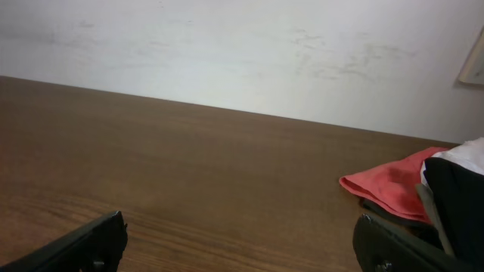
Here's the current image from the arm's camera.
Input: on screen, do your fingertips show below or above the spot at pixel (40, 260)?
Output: above
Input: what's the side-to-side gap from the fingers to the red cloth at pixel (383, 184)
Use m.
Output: right by 0.230 metres
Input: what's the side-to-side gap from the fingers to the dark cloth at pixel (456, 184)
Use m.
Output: right by 0.303 metres
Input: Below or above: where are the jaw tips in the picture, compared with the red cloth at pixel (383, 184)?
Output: below
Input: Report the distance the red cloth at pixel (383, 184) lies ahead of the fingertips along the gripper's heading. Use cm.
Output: 25.3 centimetres
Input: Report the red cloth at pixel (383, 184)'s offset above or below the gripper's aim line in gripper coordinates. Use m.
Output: down by 0.164 metres
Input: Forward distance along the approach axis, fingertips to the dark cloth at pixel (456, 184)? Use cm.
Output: 21.2 centimetres
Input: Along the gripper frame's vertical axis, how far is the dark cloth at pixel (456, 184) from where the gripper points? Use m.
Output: down by 0.134 metres
